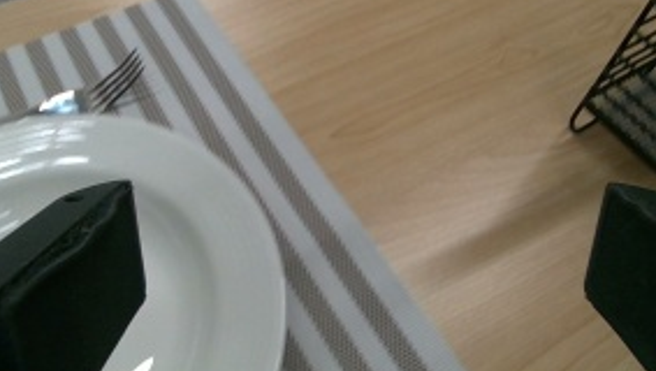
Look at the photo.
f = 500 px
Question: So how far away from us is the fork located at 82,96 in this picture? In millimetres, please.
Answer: 308 millimetres

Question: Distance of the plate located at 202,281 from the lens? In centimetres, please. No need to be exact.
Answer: 23 centimetres

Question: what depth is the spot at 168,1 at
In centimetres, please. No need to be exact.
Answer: 36 centimetres

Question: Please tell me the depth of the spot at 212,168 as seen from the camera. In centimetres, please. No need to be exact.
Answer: 24 centimetres

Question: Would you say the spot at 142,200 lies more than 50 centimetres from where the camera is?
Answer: No

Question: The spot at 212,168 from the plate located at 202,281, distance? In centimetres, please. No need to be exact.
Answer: 5 centimetres

